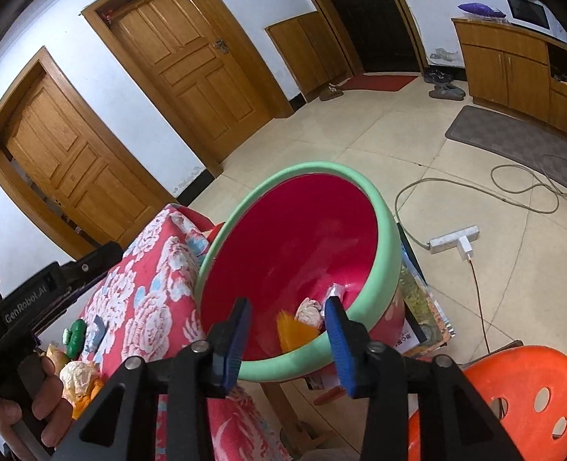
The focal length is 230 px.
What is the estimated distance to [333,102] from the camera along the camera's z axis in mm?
1808

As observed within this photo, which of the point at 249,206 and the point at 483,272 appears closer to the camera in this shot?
the point at 249,206

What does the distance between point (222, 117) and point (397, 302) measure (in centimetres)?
213.6

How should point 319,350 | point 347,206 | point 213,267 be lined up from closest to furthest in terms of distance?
point 319,350 < point 347,206 < point 213,267

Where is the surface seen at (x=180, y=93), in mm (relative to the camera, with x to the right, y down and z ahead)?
(-869, -1172, 1600)

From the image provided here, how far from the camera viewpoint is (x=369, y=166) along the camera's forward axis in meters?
1.050

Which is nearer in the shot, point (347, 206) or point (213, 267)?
point (347, 206)

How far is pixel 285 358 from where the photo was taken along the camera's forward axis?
0.470 ft

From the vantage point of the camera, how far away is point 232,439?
4.26 inches

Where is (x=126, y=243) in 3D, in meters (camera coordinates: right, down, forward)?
(-1.500, 0.101, 1.858)

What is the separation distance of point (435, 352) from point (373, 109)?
154.1 cm

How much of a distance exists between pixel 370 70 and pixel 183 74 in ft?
6.322

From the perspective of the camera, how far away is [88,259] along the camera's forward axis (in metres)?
0.118

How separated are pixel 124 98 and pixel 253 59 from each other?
1.113 meters

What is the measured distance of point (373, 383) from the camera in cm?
6.1

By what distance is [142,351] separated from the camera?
0.200 m

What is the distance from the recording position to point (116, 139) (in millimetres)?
1290
